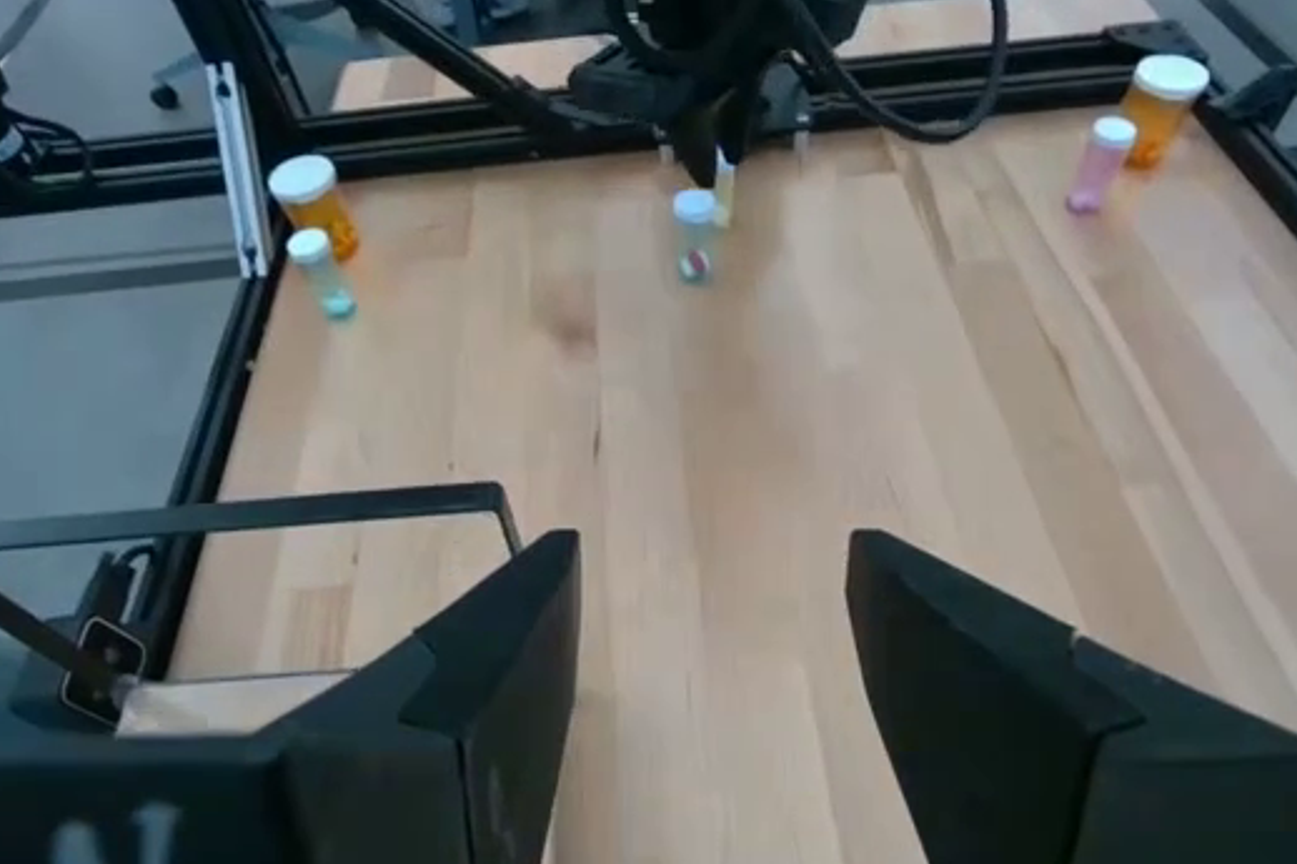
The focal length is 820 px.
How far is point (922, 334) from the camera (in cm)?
52.3
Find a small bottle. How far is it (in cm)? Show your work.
Pixel: (1115, 131)
Opposite edges: (1085, 210), (1118, 119)
Span in pixels = √((1118 − 1085)² + (210 − 119)²) = 97 px
True span ≈ 6.3 cm
Distance = focal length × true span / span in pixels = 820 × 6.3 / 97 = 53.3 cm
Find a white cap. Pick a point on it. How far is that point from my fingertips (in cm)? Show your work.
Where the fingertips would meet: pixel (717, 574), depth ≈ 10.9 cm
White cap: pixel (1170, 76), depth ≈ 55.6 cm
Forward = object depth − fingertip depth = 55.6 − 10.9 = 44.7 cm
Right of the fingertips ≈ 35.7 cm
Down from the fingertips ≈ -26.6 cm
Total distance = √(forward² + right² + down²) = √(44.7² + 35.7² + (-26.6)²) = 63.1 cm
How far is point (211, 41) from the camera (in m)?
0.562
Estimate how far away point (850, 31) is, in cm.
40.3
